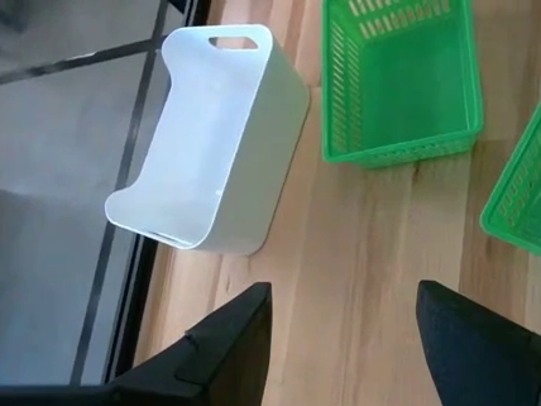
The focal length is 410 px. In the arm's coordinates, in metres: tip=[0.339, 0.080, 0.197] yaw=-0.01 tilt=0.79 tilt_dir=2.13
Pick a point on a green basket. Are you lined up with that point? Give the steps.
Green basket: pixel (403, 111)
Where the gripper would land, going straight down: (472, 335)
Offset right in the picture ≈ -0.033 m
Offset up in the picture ≈ 0.185 m
Picture right, in the arm's axes = (cos(yaw), sin(yaw)) = (cos(-0.01), sin(-0.01)) = (1.000, -0.010)
Picture up, in the arm's axes = (-sin(yaw), cos(yaw)) = (0.010, 1.000)
Move = offset right × picture right + offset up × picture up = -0.033 × (1.000, -0.010) + 0.185 × (0.010, 1.000) = (-0.031, 0.185) m
Goal = tip + move = (0.339, 0.080) + (-0.031, 0.185) = (0.308, 0.265) m
Distance to move = √((-0.031)² + 0.185²) = 0.188 m
Lined up (within 0.02 m)? 0.188 ≥ 0.02, so no
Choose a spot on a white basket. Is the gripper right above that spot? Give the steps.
White basket: pixel (199, 201)
Where the gripper would land, going straight down: (472, 335)
Offset right in the picture ≈ -0.261 m
Offset up in the picture ≈ 0.146 m
Picture right, in the arm's axes = (cos(yaw), sin(yaw)) = (cos(-0.01), sin(-0.01)) = (1.000, -0.010)
Picture up, in the arm's axes = (-sin(yaw), cos(yaw)) = (0.010, 1.000)
Move = offset right × picture right + offset up × picture up = -0.261 × (1.000, -0.010) + 0.146 × (0.010, 1.000) = (-0.260, 0.149) m
Goal = tip + move = (0.339, 0.080) + (-0.260, 0.149) = (0.079, 0.229) m
Distance to move = √((-0.260)² + 0.149²) = 0.300 m
Lined up (within 0.02 m)? 0.300 ≥ 0.02, so no
